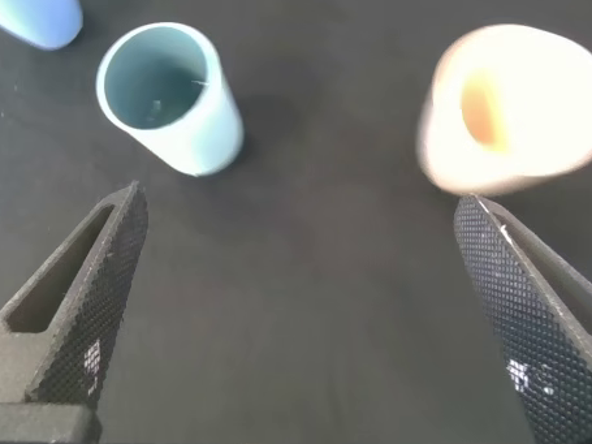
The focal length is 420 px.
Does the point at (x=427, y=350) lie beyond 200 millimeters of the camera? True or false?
True

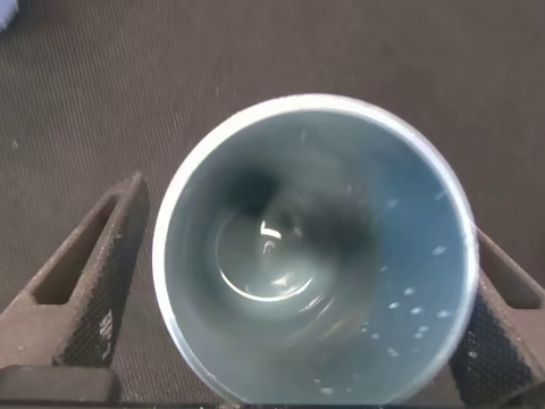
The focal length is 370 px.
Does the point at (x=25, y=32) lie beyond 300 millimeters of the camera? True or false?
False

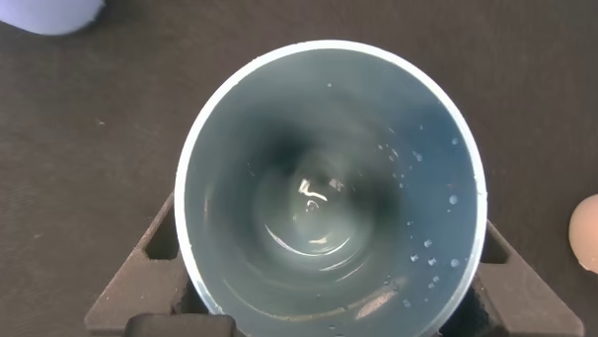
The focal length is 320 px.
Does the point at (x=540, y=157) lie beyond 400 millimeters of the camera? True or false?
False

